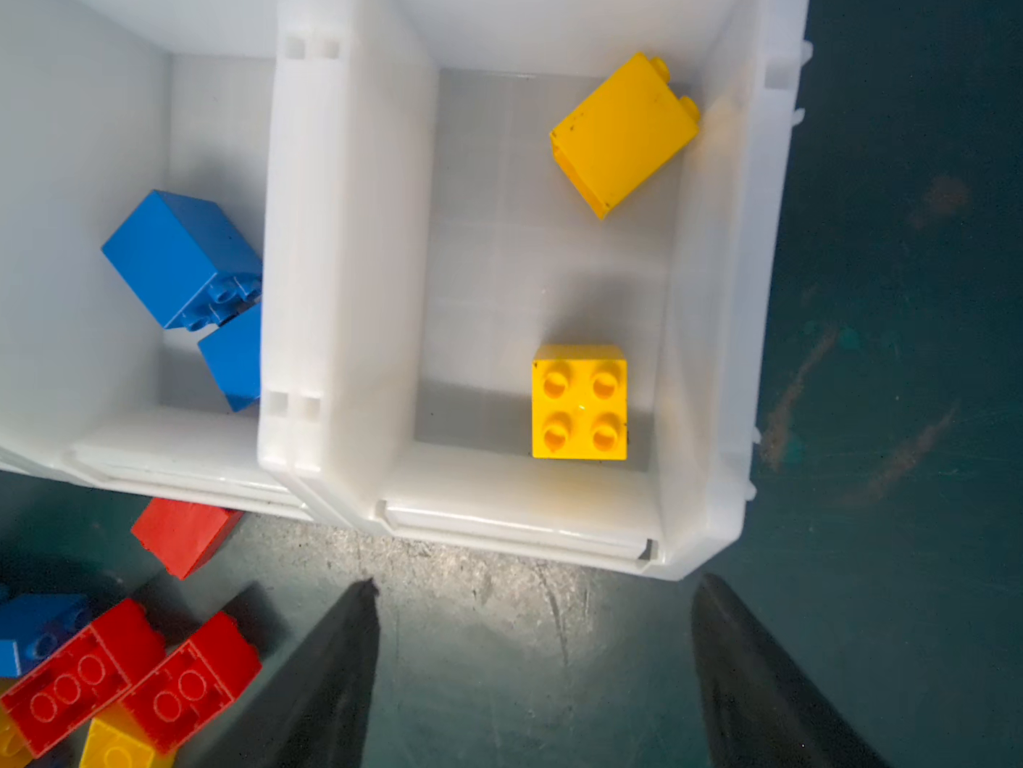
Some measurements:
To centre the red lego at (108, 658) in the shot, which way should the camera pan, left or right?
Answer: Left.
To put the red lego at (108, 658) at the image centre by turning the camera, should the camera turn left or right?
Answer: Left.
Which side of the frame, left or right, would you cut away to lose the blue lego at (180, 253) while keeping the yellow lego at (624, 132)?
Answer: Left.
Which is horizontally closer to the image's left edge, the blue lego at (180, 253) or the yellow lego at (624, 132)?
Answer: The blue lego.
